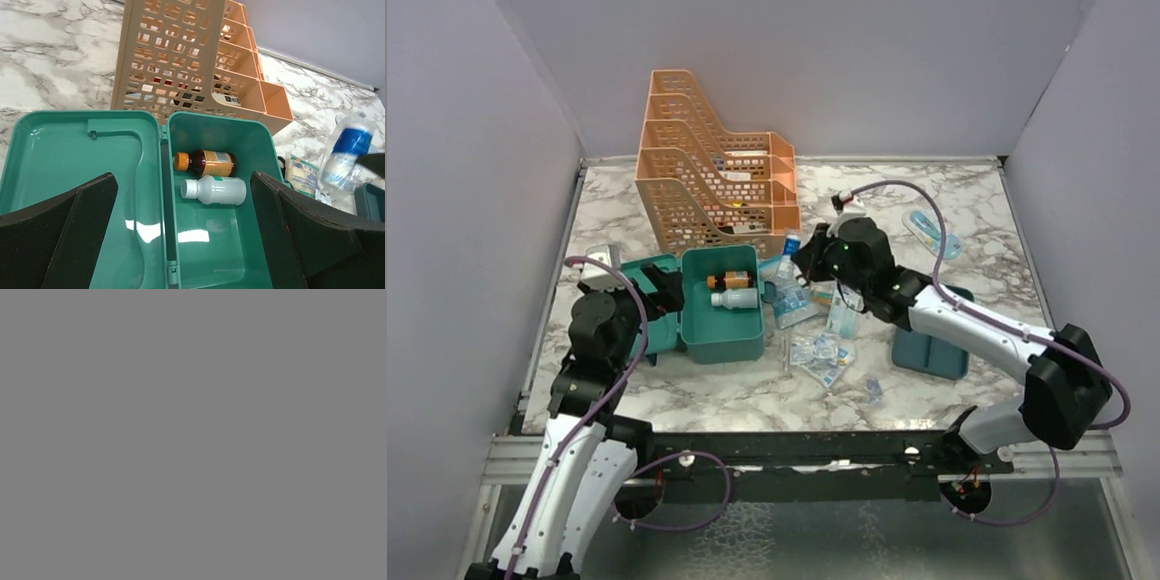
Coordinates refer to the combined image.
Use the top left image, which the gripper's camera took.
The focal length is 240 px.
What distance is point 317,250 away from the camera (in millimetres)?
71

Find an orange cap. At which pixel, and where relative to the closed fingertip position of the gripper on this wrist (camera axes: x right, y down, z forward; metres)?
(182, 161), offset (-0.013, 0.003, 0.217)

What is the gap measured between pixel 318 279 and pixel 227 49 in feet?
1.556

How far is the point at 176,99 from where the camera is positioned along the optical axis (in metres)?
0.365

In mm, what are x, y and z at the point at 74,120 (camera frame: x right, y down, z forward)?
(-145, -33, 283)

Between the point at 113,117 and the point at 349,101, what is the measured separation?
738mm

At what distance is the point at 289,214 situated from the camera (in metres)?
0.092

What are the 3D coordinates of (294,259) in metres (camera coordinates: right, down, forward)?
(0.038, 0.042, 0.088)

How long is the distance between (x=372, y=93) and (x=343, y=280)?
3.202ft

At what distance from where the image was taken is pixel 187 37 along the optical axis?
272 mm

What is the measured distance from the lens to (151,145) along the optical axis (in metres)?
0.281

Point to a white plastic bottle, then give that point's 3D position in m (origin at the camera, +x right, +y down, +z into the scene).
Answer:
(216,190), at (0.033, 0.064, 0.355)

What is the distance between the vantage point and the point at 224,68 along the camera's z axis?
52.5 cm

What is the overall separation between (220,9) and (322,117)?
0.508m

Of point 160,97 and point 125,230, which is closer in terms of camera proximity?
point 125,230

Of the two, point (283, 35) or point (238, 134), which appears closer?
point (238, 134)

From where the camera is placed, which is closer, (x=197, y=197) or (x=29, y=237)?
(x=29, y=237)

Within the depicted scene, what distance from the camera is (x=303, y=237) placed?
8.1 centimetres

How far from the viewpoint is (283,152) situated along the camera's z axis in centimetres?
51.3
